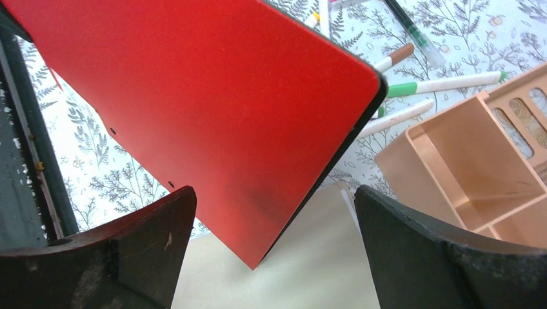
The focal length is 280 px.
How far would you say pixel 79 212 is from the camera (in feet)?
0.991

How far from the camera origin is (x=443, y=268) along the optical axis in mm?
70

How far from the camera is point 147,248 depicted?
3.73 inches

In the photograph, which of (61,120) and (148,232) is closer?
(148,232)

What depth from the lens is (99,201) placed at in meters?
0.303

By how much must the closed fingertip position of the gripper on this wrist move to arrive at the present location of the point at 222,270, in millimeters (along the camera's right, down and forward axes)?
(-51, 90, 117)

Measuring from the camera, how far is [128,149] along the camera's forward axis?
11.66 inches

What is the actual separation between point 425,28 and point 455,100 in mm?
93

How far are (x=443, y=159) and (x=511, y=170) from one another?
68 mm

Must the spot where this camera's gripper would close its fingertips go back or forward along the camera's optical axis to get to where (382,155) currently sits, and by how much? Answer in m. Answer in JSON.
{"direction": "forward", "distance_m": 0.120}

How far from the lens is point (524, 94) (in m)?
0.286

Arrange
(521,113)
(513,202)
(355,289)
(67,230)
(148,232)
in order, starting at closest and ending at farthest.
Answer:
(148,232) < (513,202) < (355,289) < (521,113) < (67,230)

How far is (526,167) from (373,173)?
12.1cm

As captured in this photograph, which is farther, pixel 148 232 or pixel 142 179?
pixel 142 179

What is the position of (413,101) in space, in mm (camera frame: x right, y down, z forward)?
(149, -61, 300)

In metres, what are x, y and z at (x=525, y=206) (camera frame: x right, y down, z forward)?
(0.168, 0.033, 0.186)

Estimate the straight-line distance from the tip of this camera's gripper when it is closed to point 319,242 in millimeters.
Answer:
145

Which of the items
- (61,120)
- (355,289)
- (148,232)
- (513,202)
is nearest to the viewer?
(148,232)

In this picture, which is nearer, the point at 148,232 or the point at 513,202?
the point at 148,232

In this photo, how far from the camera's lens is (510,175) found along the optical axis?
208 millimetres

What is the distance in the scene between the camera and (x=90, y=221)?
11.75 inches

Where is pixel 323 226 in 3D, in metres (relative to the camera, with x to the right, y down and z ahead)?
(0.047, 0.068, 0.276)

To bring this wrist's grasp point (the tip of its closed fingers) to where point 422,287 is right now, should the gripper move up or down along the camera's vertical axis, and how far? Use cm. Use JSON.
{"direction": "down", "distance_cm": 2.0}

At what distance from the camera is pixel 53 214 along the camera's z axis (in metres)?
0.310

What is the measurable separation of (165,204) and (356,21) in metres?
0.312

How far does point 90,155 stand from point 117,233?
11.24 inches

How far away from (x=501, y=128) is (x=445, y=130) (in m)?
0.054
